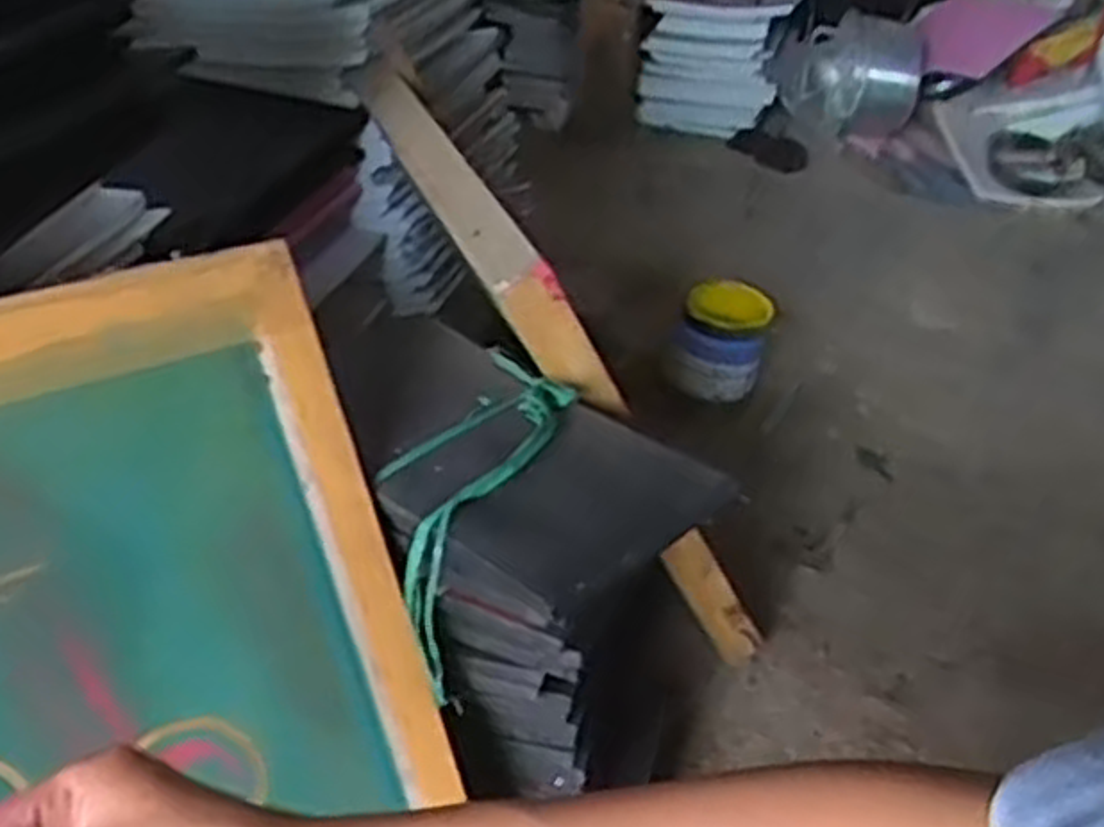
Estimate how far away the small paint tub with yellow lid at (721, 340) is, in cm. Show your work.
Edge pixels: (737, 279), (702, 400)
True size ≈ 14.7 cm
Size in the image = √((737 − 702)² + (400 − 279)²) = 126 px
Focal length ≈ 1150 px
Distance = focal length × true size ÷ size in the image = 1150 × 14.7 ÷ 126 = 134.2 cm
